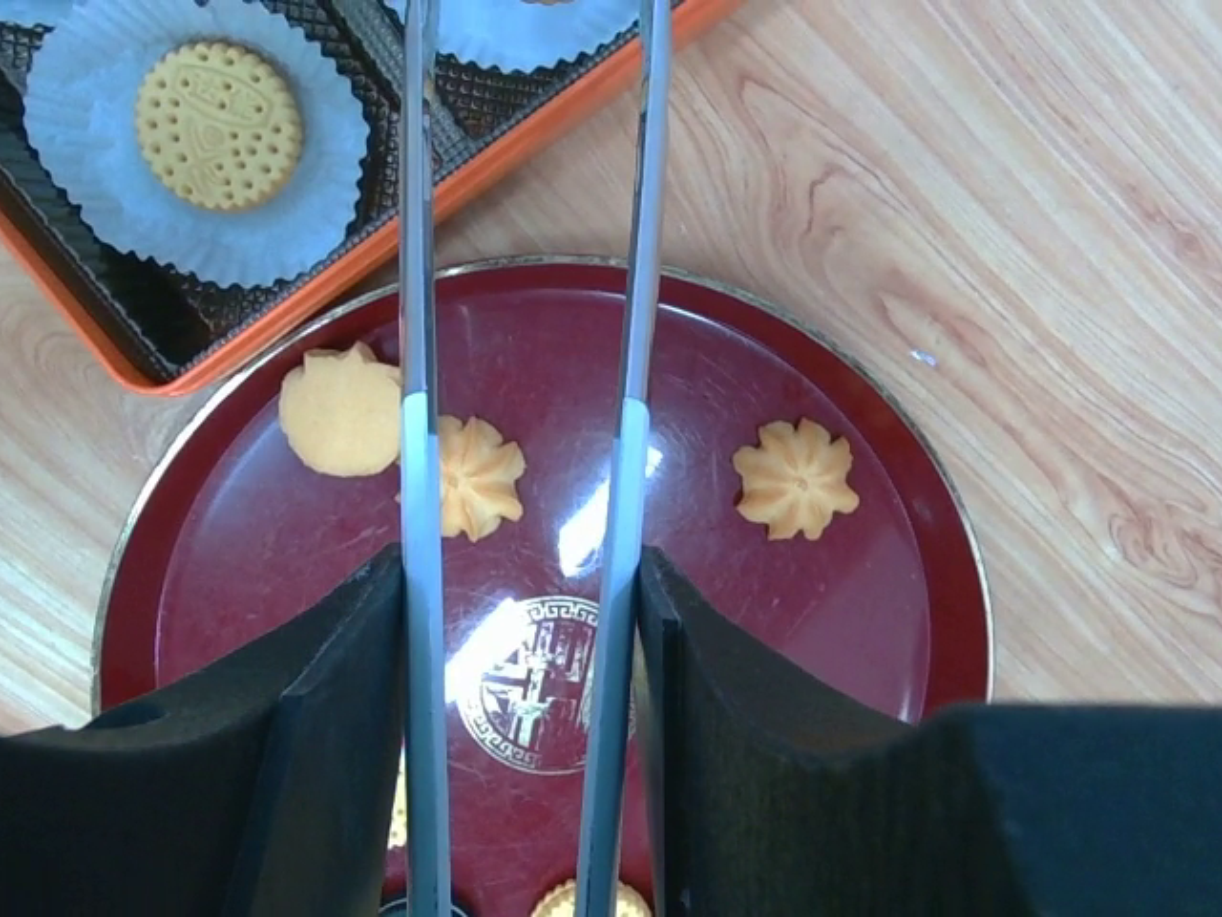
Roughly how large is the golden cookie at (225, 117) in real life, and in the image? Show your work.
Actual span ≈ 4.7 cm
Edges: (161, 182), (273, 70)
Span in pixels = sqrt((273 - 161)^2 + (182 - 70)^2) = 158 px
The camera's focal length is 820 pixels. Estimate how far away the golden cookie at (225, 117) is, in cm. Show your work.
Distance = focal length * actual span / span in pixels = 820 * 4.7 / 158 = 24.4 cm
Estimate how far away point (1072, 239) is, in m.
0.280
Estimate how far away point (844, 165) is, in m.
0.270
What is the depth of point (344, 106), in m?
0.239
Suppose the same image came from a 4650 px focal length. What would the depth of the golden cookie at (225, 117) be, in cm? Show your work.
Distance = focal length * actual span / span in pixels = 4650 * 4.7 / 158 = 138.3 cm
